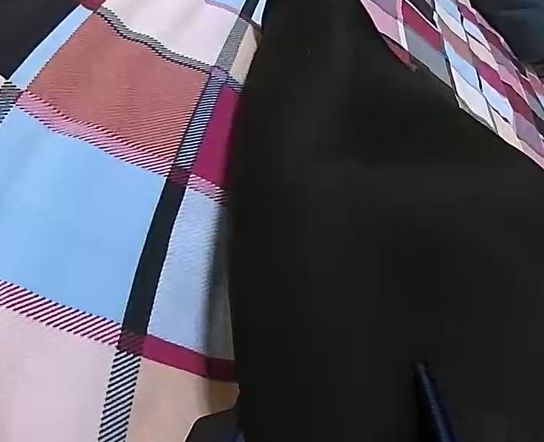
- camera range to the spot at 194,258: 14.0 cm
- front-most of the spot at 269,359, the spot at 439,47: the spot at 269,359
- the spot at 221,418 depth value: 9.6 cm
- the spot at 280,227 observed depth: 13.1 cm
- camera-to-spot at 298,326 distance: 11.2 cm
- the spot at 307,167 distance from viewpoint: 14.3 cm
- Euclidean the spot at 298,326–the spot at 269,359: 1.1 cm
